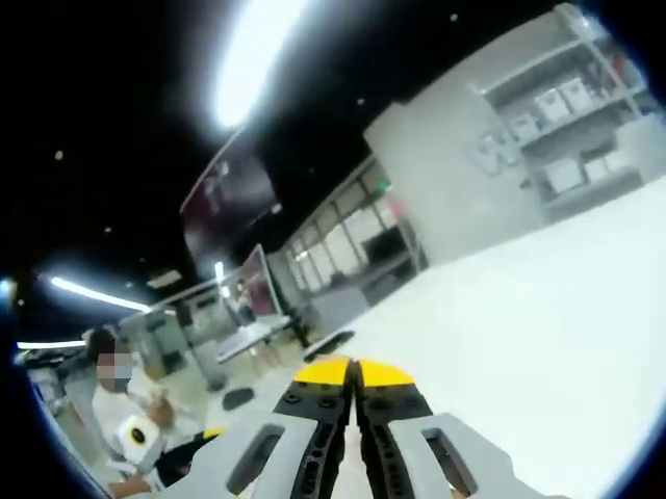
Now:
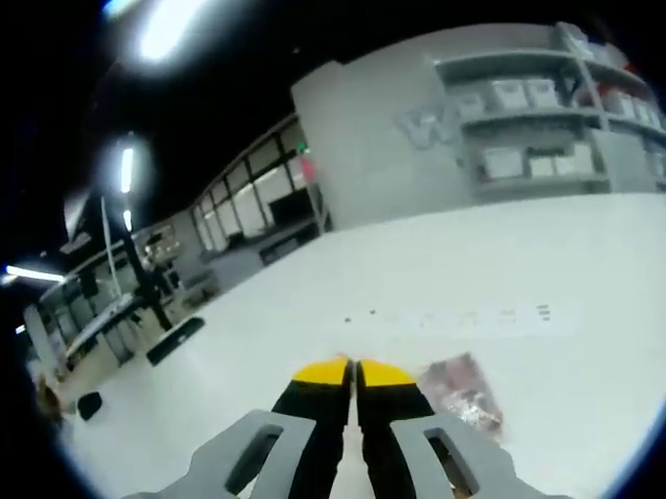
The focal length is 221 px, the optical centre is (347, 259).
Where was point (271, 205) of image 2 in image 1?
[363, 244]
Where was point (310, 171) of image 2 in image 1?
[398, 208]
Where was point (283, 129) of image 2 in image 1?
[364, 172]
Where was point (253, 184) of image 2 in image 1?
[343, 225]
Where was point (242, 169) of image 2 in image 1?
[331, 212]
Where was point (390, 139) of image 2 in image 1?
[464, 171]
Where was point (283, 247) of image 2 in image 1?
[383, 283]
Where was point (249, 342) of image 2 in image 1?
[403, 336]
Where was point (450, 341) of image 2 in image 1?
[517, 312]
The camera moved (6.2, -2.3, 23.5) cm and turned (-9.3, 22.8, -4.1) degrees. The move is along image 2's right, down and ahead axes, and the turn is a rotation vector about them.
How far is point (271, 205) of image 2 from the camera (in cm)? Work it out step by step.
Same point in image 1: (363, 244)
Lens distortion: small
With the camera's turn undone = (363, 244) rotated by (9.3, -22.8, 4.1) degrees = (274, 203)
Shift in x = 274 − 271 = 3 px, too small to triangulate
Estimated depth ≈ 332.2 cm
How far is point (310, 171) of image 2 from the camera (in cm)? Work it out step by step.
Same point in image 1: (398, 208)
Lens distortion: small
With the camera's turn undone = (398, 208) rotated by (9.3, -22.8, 4.1) degrees = (314, 170)
Shift in x = 314 − 310 = 4 px, too small to triangulate
Estimated depth ≈ 240.0 cm
